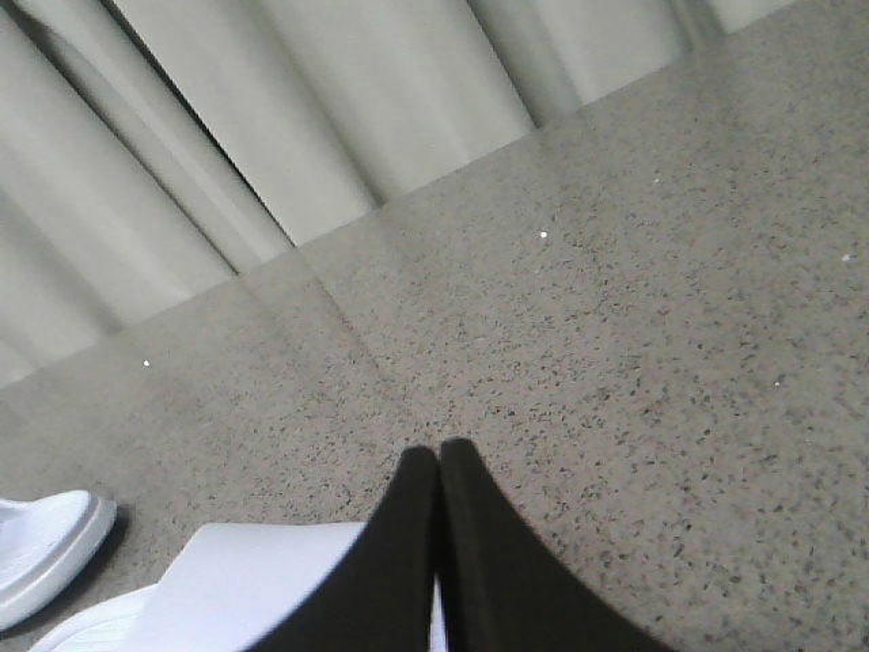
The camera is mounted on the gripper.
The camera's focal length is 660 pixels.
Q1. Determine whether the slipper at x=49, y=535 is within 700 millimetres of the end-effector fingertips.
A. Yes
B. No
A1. A

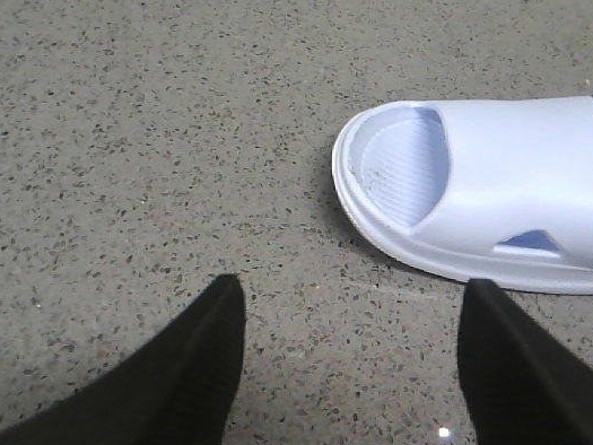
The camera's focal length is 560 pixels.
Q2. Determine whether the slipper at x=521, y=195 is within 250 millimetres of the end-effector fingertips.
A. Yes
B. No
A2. A

